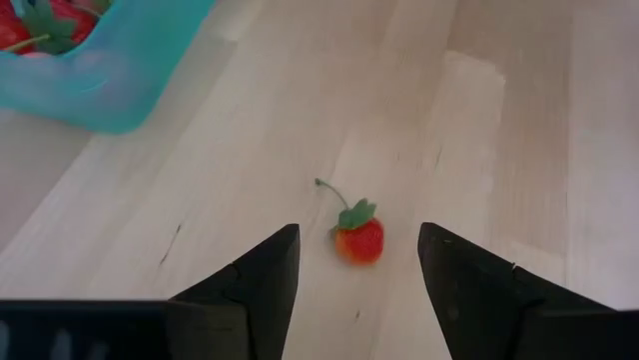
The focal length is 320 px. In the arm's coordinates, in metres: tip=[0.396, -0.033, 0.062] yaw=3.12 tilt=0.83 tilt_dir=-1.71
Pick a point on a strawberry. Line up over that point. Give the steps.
Strawberry: at (357, 231)
Spot straight below the gripper: (327, 276)
Error right in the image: about 0.015 m
Error up in the image: about 0.021 m
Image right, in the arm's axes = (cos(yaw), sin(yaw)) = (cos(3.12), sin(3.12)) = (-1.000, 0.022)
Image up, in the arm's axes = (-sin(yaw), cos(yaw)) = (-0.022, -1.000)
Move = error right * image right + error up * image up = 0.015 * (-1.000, 0.022) + 0.021 * (-0.022, -1.000) = (-0.015, -0.021) m
New position = tip + move = (0.396, -0.033) + (-0.015, -0.021) = (0.381, -0.054) m
Distance to move = sqrt((-0.015)^2 + (-0.021)^2) = 0.026 m
Lined up before the move (within 0.02 m)? 0.026 >= 0.02, so no
